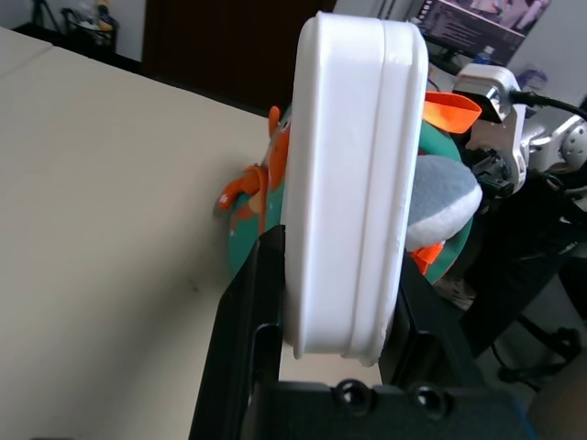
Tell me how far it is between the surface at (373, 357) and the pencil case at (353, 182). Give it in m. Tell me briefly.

Straight-line distance, the surface at (373, 357) to the pencil case at (353, 182): 0.044 m.

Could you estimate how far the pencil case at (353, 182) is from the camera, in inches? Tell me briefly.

Seen from the camera, the pencil case at (353, 182) lies at a depth of 3.2 in.

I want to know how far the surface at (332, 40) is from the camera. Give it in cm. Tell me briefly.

The distance from the camera to the surface at (332, 40) is 7.6 cm.

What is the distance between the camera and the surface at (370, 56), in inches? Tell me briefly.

The surface at (370, 56) is at a depth of 3.0 in.

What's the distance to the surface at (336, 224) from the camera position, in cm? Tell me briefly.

In this image, the depth of the surface at (336, 224) is roughly 8.4 cm.

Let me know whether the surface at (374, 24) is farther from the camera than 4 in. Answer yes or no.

No.

